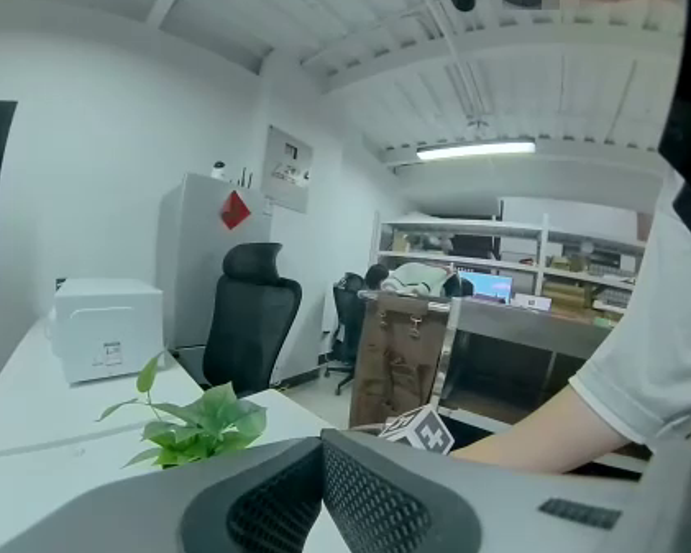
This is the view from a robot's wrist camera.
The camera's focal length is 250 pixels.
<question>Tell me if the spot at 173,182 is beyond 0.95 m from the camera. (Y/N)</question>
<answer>Y.</answer>
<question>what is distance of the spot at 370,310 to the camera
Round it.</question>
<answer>0.79 m.</answer>
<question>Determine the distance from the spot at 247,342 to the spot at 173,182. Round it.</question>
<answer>1.18 m.</answer>
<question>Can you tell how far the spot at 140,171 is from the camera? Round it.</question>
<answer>1.14 m.</answer>
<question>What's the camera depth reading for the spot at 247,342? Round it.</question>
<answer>0.91 m.</answer>
